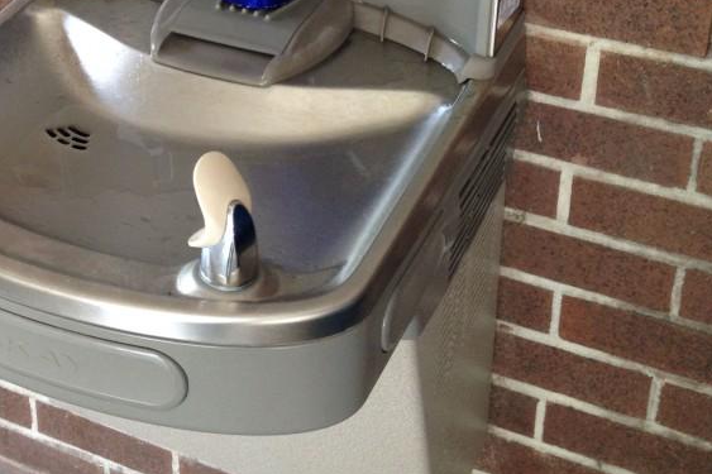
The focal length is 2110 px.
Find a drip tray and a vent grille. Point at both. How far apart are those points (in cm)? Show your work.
Drip tray: pixel (122, 209), depth ≈ 171.1 cm
Vent grille: pixel (482, 187), depth ≈ 185.2 cm
Difference across the image ≈ 31.0 cm
Depth difference = 185.2 - 171.1 = 14.1 cm
Total distance = sqrt(difference across the image^2 + depth difference^2) = sqrt(31.0^2 + 14.1^2) = 34.1 cm
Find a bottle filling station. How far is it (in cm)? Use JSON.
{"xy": [177, 103], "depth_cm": 183.3}
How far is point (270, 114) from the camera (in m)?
1.800
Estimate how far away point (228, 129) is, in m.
1.796
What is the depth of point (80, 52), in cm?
191.3
